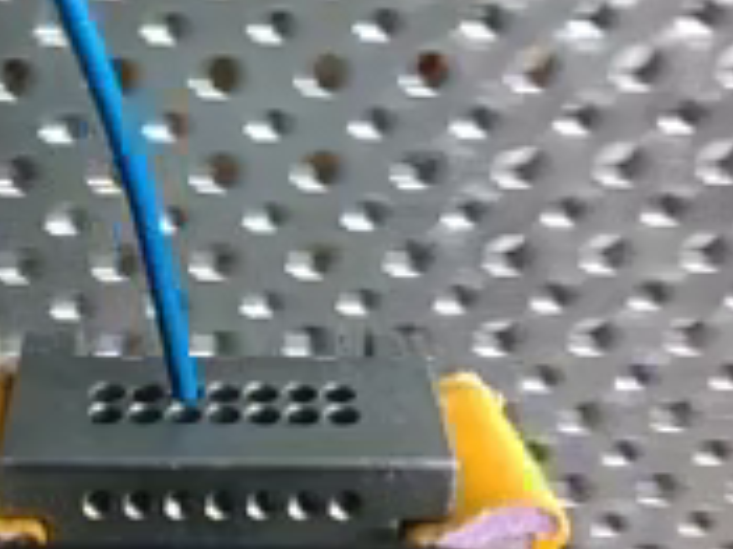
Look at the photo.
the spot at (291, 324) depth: 265 mm.
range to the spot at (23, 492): 111 mm.
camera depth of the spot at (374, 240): 259 mm.
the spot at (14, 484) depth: 110 mm.
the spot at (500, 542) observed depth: 118 mm.
